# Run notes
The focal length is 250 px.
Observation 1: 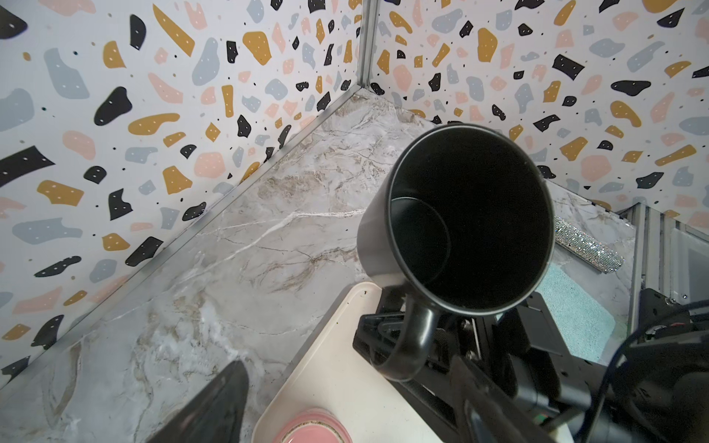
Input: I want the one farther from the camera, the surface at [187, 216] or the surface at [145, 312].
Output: surface at [187, 216]
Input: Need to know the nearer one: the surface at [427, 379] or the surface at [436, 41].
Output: surface at [427, 379]
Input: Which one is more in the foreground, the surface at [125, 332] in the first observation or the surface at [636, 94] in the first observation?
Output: surface at [125, 332] in the first observation
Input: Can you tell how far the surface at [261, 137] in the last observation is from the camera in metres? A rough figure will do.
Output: 0.53
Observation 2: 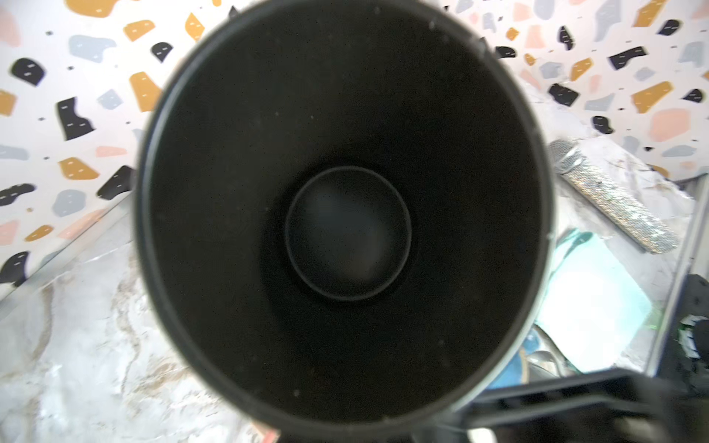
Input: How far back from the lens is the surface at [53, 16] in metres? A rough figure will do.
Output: 0.22
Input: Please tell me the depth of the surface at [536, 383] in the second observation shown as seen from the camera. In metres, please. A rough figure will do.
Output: 0.09
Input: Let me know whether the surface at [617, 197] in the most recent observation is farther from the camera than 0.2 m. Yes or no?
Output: yes
